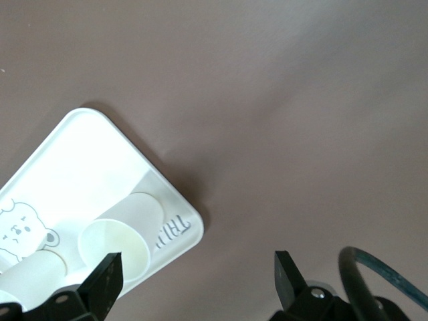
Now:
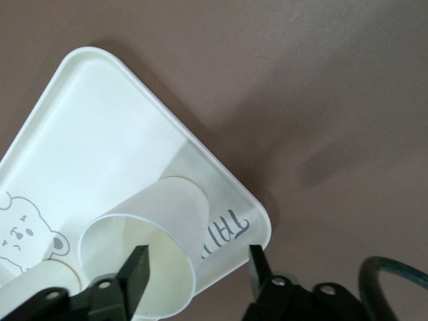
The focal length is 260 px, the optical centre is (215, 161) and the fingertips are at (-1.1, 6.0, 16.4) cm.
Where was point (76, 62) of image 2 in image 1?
[75, 117]
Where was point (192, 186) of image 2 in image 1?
[152, 199]
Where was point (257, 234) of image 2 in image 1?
[195, 231]
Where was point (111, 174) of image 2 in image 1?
[96, 189]
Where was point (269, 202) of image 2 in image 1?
[203, 211]
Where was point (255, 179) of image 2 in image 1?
[194, 195]
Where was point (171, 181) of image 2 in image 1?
[138, 195]
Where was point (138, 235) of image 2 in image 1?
[114, 231]
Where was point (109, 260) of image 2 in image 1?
[96, 247]
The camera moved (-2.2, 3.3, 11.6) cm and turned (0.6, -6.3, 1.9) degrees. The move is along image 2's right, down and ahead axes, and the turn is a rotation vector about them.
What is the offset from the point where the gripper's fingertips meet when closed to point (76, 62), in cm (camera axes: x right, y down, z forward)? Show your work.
Match in image 1: (75, 117)
Lens distortion: small
With the camera's turn undone = (75, 117) rotated by (-0.6, 6.3, -1.9) degrees = (109, 126)
Disparity in y = 126 − 62 = 64 px
Pixels from centre = 126 − 161 = -35 px
Depth = (focal length × move down − pixels from centre × move ahead) / disparity = (260 × 3.3 − (-35) × 11.6) / 64 = (858 − (-406)) / 64 = 1264 / 64 = 19.8 cm
Right of the camera ≈ -10.8 cm
Down from the camera ≈ -7.6 cm
From the fingertips = (right, down, depth) − fingertips = (-10.8, -7.6, 19.8) − (-1.1, 6.0, 16.4) = (-9.7, -13.6, 3.4) cm
Between the fingers? no
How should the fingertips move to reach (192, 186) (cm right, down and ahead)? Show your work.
Match in image 1: (152, 199)
Lens distortion: small
With the camera's turn undone = (152, 199) rotated by (-0.6, 6.3, -1.9) degrees = (183, 203)
Disparity in y = 203 − 186 = 17 px
Pixels from centre = 203 − 161 = 42 px
Depth = (focal length × move down − pixels from centre × move ahead) / disparity = (260 × 3.3 − 42 × 11.6) / 17 = (858 − 487.2) / 17 = 370.8 / 17 = 21.8 cm
Right of the camera = (x − centre x) × depth / focal length = (192 − 215) × 21.8 / 260 = -1.9 cm
Down from the camera = (y − centre y) × depth / focal length = (186 − 161) × 21.8 / 260 = 2.1 cm
From the fingertips = (right, down, depth) − fingertips = (-1.9, 2.1, 21.8) − (-1.1, 6.0, 16.4) = (-0.8, -3.9, 5.4) cm
Between the fingers? no
